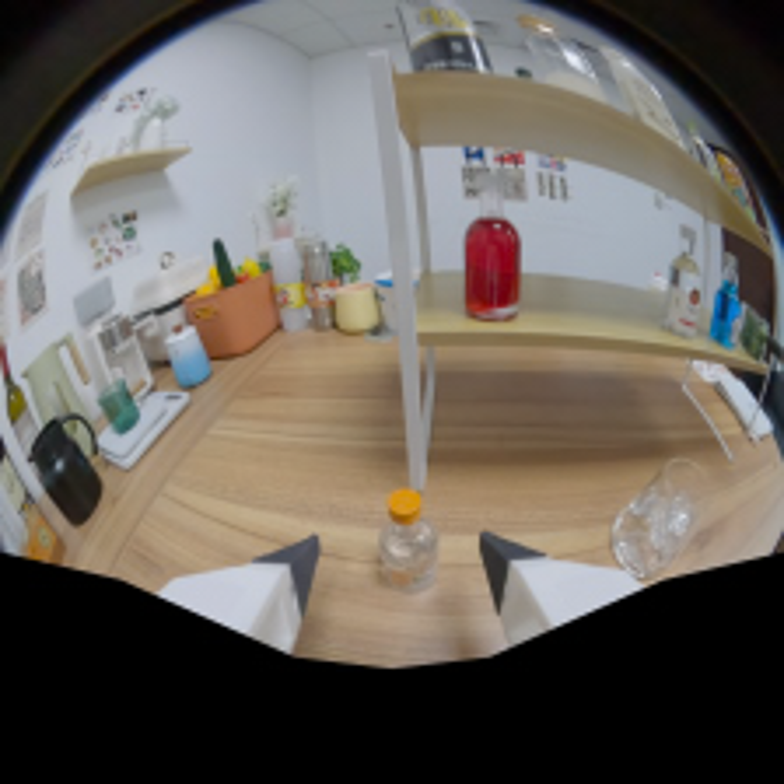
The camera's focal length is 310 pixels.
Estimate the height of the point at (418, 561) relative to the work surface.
5.4 centimeters
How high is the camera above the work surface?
23.1 centimeters
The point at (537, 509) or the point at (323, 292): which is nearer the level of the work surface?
the point at (537, 509)
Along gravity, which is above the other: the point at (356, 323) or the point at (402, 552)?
the point at (402, 552)
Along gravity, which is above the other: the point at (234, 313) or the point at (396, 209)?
the point at (396, 209)
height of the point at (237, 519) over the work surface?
0.0 centimeters
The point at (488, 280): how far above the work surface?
18.8 centimeters
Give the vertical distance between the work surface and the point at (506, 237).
21.7 centimeters
